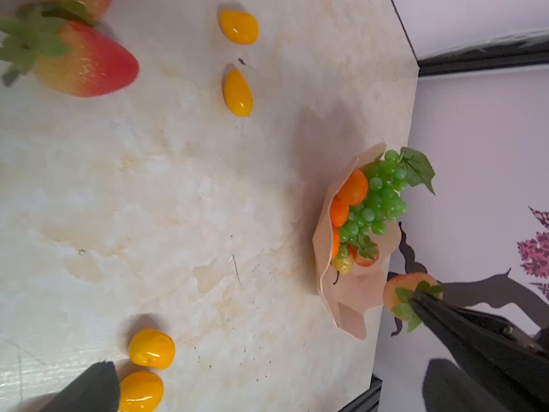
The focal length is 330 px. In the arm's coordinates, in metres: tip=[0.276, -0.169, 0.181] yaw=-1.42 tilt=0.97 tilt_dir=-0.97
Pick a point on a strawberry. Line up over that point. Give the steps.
Strawberry: at (404, 288)
Going straight down, the gripper lands at: (47, 269)
Offset right in the picture ≈ 0.159 m
Offset up in the picture ≈ -0.022 m
Picture right, in the arm's axes = (cos(yaw), sin(yaw)) = (cos(-1.42), sin(-1.42)) = (0.150, -0.989)
Picture up, in the arm's axes = (-sin(yaw), cos(yaw)) = (0.989, 0.150)
Move = offset right × picture right + offset up × picture up = 0.159 × (0.150, -0.989) + (-0.022) × (0.989, 0.150) = (0.002, -0.161) m
Target = tip + move = (0.276, -0.169) + (0.002, -0.161) = (0.278, -0.330) m
Length of the move = √(0.002² + (-0.161)²) = 0.161 m
Lined up before the move (within 0.02 m)? 0.161 ≥ 0.02, so no
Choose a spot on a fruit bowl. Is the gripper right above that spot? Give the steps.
Fruit bowl: at (345, 308)
Going straight down, the gripper lands at: (47, 269)
Offset right in the picture ≈ 0.355 m
Offset up in the picture ≈ -0.137 m
Picture right, in the arm's axes = (cos(yaw), sin(yaw)) = (cos(-1.42), sin(-1.42)) = (0.150, -0.989)
Picture up, in the arm's axes = (-sin(yaw), cos(yaw)) = (0.989, 0.150)
Move = offset right × picture right + offset up × picture up = 0.355 × (0.150, -0.989) + (-0.137) × (0.989, 0.150) = (-0.082, -0.372) m
Target = tip + move = (0.276, -0.169) + (-0.082, -0.372) = (0.194, -0.541) m
Length of the move = √((-0.082)² + (-0.372)²) = 0.381 m
Lined up (within 0.02 m)? 0.381 ≥ 0.02, so no
